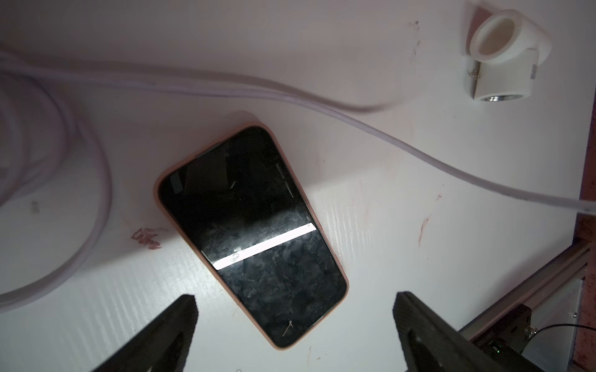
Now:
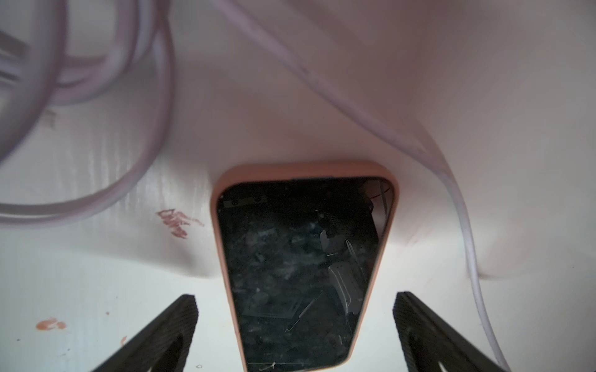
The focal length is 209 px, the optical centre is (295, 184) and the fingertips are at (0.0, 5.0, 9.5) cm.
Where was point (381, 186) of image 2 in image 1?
[258, 131]
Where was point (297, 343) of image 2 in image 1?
[294, 289]
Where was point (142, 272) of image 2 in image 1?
[143, 295]
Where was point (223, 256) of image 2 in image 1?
[195, 247]
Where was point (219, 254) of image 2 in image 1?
[191, 246]
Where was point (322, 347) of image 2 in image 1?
[317, 282]
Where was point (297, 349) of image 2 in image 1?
[299, 295]
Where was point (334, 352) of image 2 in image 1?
[331, 284]
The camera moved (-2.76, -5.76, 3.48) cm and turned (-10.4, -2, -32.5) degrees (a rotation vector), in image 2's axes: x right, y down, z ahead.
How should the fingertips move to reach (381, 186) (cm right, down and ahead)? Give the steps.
Match in image 1: (258, 131)
Lens distortion: small
Corrected for the turn = (258, 131) rotated by (10.4, 2, 32.5) degrees = (310, 80)
Disparity in y = 80 − 186 = -106 px
Pixels from centre = 80 − 184 = -104 px
Depth = (focal length × move down − pixels from centre × move ahead) ÷ disparity = (209 × (-5.76) − (-104) × 3.48) ÷ (-106) = (-1203.84 − (-361.92)) ÷ (-106) = -841.92 ÷ (-106) = 7.9 cm
Right of the camera = (x − centre x) × depth ÷ focal length = (381 − 295) × 7.9 ÷ 209 = 3.3 cm
Down from the camera = (y − centre y) × depth ÷ focal length = (186 − 184) × 7.9 ÷ 209 = 0.1 cm
From the fingertips = (right, down, depth) − fingertips = (3.3, 0.1, 7.9) − (0.0, 5.0, 9.5) = (3.3, -4.9, -1.6) cm
Between the fingers? no
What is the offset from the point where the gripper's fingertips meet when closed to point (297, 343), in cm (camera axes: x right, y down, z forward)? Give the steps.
Match in image 1: (294, 289)
Lens distortion: small
Corrected for the turn = (294, 289) rotated by (10.4, 2, 32.5) degrees = (258, 233)
Disparity in y = 233 − 343 = -110 px
Pixels from centre = 233 − 184 = 49 px
Depth = (focal length × move down − pixels from centre × move ahead) ÷ disparity = (209 × (-5.76) − 49 × 3.48) ÷ (-110) = (-1203.84 − 170.52) ÷ (-110) = -1374.36 ÷ (-110) = 12.5 cm
Right of the camera ≈ 0.1 cm
Down from the camera ≈ 8.9 cm
From the fingertips = (right, down, depth) − fingertips = (0.1, 8.9, 12.5) − (0.0, 5.0, 9.5) = (0.1, 3.9, 3.0) cm
Between the fingers? no
